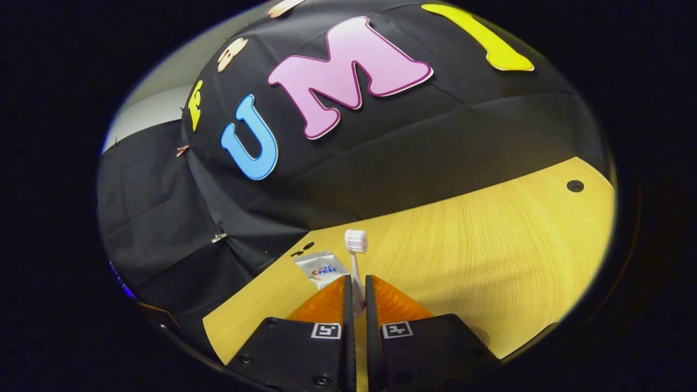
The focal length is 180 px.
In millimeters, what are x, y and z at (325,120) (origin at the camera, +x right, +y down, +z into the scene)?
(-60, -224, 384)

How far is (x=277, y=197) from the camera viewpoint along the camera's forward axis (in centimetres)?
63.2

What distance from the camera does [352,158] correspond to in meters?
0.432

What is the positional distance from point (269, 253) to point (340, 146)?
76.9cm

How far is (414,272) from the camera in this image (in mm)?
243

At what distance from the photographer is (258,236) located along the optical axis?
0.806 m

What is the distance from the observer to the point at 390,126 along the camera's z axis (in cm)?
34.6

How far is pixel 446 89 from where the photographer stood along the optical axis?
24.4cm

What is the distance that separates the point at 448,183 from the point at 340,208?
33.9cm

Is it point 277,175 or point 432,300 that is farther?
point 277,175

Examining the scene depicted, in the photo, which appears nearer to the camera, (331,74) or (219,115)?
(331,74)

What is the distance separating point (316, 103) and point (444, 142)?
12.46 inches

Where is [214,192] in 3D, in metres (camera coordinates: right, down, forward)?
(-0.764, -0.056, 0.777)

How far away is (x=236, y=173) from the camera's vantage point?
62.8cm

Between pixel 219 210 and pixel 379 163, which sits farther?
pixel 219 210

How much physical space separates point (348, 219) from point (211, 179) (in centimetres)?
80.6

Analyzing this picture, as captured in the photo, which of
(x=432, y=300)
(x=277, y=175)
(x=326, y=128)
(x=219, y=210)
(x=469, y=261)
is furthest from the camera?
(x=219, y=210)

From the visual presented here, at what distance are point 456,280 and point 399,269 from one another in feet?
0.357

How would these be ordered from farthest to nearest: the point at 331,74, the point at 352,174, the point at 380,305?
1. the point at 352,174
2. the point at 331,74
3. the point at 380,305

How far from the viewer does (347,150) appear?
0.422m

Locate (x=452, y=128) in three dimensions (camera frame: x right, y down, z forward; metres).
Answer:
(0.216, -0.174, 0.294)

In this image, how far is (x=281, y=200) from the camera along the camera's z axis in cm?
63.3

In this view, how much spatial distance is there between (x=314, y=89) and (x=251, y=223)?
2.480 ft
